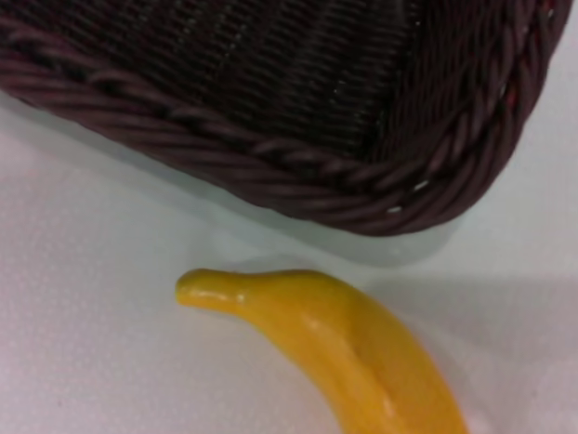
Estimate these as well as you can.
Q: Estimate how far from the lens the spot at pixel [569, 182] is. Answer in cm. Digits only.
A: 25.5
Q: Where along the depth axis is the spot at pixel [380, 16], counting from the camera (cm)? Digits only.
A: 25.9
Q: Let me know the depth of the spot at pixel [206, 326]. Answer in cm. Digits only.
A: 21.5
Q: Give the depth of the spot at pixel [485, 226] relative to the camera. Answer in cm. Digits only.
A: 24.4
Q: Work out how far the spot at pixel [504, 202] is from the camera's viewpoint. Answer in cm. Digits only.
A: 24.9
Q: From this vantage point, how far off is the spot at pixel [560, 223] (cm)? Digits only.
A: 24.7
